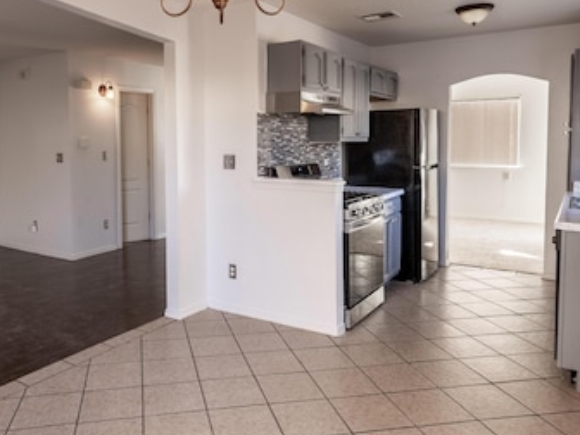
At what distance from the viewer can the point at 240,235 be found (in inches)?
156

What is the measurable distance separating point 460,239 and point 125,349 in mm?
5281

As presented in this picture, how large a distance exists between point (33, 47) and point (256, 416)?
177 inches

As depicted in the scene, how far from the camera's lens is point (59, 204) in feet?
18.5

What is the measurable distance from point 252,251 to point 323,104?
1.30 metres

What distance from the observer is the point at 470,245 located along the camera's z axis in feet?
22.7

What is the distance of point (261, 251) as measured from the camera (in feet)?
12.8

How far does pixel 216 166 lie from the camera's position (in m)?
3.97

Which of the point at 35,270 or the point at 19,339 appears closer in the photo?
the point at 19,339

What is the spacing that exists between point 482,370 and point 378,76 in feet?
10.2

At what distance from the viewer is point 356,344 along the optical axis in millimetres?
3558

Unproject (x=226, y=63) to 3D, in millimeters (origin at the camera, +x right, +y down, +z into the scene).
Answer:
(-492, -1192, 3799)

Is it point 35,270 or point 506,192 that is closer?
point 35,270

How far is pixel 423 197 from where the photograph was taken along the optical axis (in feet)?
16.6

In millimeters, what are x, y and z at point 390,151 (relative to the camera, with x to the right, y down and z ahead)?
(938, -660, 5072)

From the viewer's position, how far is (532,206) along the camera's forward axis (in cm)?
842

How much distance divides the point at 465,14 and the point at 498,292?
2387 mm

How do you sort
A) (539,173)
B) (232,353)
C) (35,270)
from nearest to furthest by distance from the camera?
(232,353) < (35,270) < (539,173)

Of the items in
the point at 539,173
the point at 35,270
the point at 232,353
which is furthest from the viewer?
the point at 539,173

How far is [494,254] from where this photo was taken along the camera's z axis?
642 centimetres

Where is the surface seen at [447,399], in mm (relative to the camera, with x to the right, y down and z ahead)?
(779, 914, 2880)

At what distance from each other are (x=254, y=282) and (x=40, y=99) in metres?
3.65

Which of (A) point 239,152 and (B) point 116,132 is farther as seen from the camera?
(B) point 116,132
